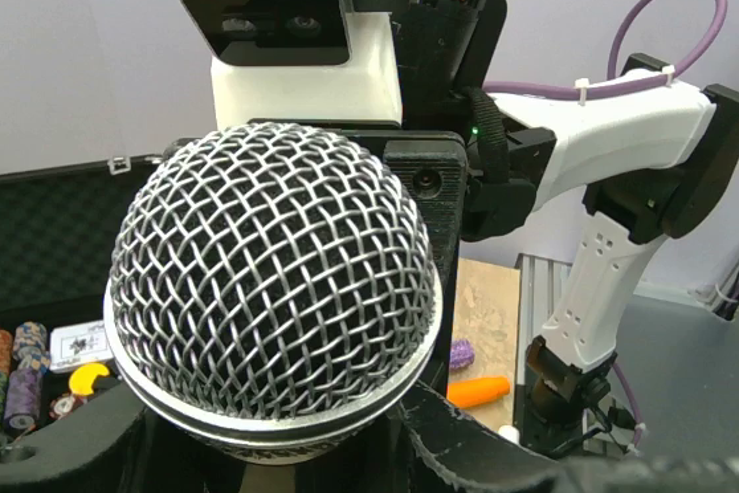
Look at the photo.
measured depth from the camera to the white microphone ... 0.080 m
